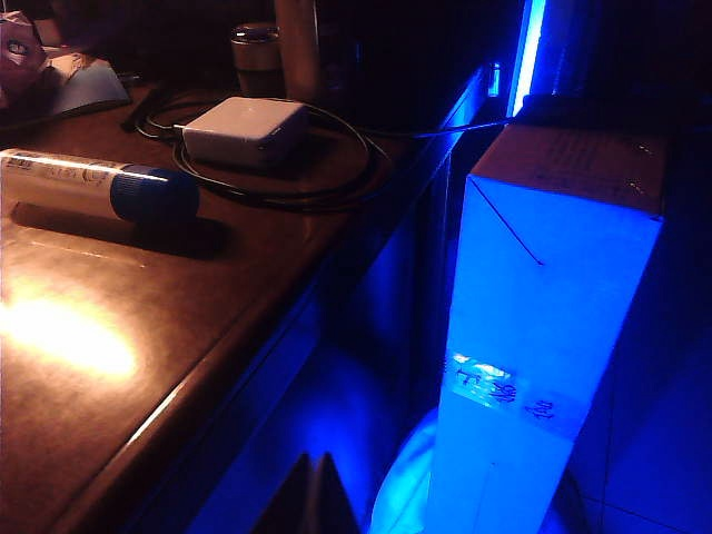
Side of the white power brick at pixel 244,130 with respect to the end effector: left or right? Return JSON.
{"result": "left"}

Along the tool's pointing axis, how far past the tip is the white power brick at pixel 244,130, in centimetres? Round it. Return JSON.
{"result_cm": 34}

